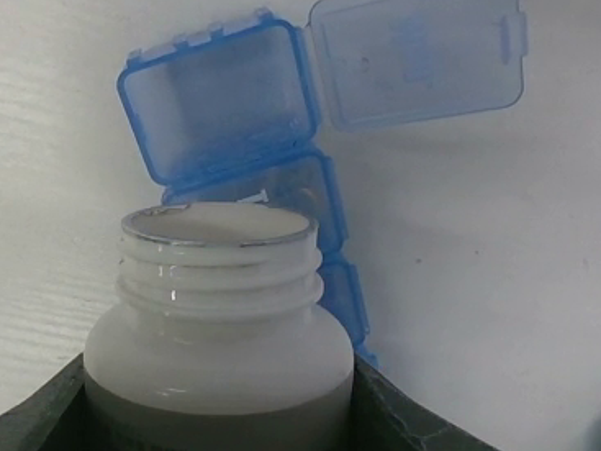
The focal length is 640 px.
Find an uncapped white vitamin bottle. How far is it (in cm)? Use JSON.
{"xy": [216, 369], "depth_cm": 9.8}
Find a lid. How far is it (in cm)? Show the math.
Pixel: (418, 40)
Edges: (323, 67), (524, 27)
Size in pixels = sqrt((524 - 323)**2 + (67 - 27)**2) = 205 px
True size ~ 3.8 cm
Distance = focal length * true size / size in pixels = 640 * 3.8 / 205 = 11.9 cm
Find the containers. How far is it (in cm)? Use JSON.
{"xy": [216, 94], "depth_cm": 13.5}
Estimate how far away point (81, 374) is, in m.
0.124
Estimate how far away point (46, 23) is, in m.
0.144
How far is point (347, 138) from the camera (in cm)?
16.1
